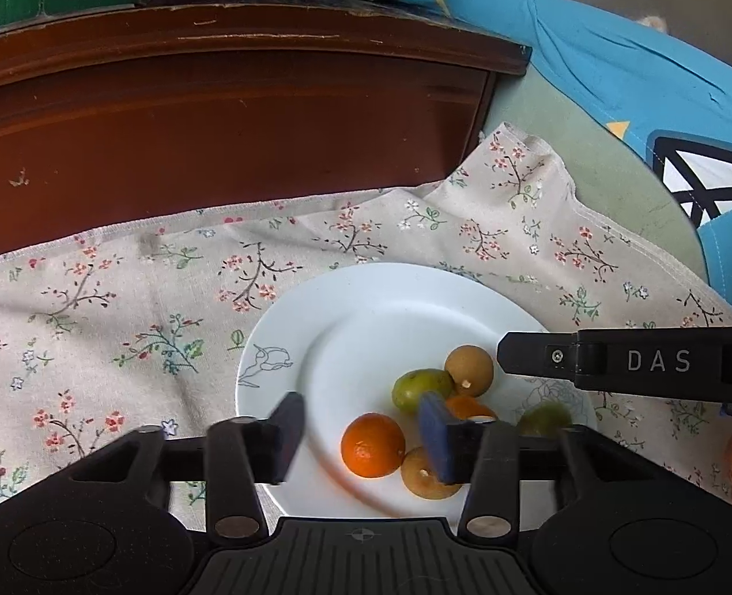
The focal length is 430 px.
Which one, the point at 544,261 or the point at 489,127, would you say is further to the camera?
the point at 489,127

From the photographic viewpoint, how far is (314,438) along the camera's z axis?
7.72 inches

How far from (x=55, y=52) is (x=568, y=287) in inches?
15.69

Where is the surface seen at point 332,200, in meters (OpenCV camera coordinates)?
(-0.027, -0.079, 0.344)

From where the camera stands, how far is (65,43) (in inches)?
6.15

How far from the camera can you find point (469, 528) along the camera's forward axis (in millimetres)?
61

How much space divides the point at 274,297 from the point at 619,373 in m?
0.206

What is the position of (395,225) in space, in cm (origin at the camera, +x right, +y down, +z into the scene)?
(2.4, -5.9, 34.9)

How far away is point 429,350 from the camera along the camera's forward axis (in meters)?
0.255

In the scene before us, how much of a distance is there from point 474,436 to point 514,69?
334 mm

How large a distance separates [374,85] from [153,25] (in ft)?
0.544

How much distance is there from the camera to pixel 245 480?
7.4cm

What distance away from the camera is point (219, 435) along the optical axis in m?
0.092

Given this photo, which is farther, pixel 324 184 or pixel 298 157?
pixel 324 184

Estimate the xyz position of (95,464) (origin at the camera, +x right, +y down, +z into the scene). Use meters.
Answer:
(-0.057, 0.035, 0.073)

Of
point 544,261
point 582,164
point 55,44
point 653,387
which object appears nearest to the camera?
point 653,387

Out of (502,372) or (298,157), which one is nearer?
(502,372)

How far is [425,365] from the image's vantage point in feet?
0.807

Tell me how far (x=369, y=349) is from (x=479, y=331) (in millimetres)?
77

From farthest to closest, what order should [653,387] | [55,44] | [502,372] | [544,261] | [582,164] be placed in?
[544,261]
[582,164]
[502,372]
[55,44]
[653,387]

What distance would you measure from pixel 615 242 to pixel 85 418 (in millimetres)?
348

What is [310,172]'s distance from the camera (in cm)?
32.2

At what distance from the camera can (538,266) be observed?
13.87 inches
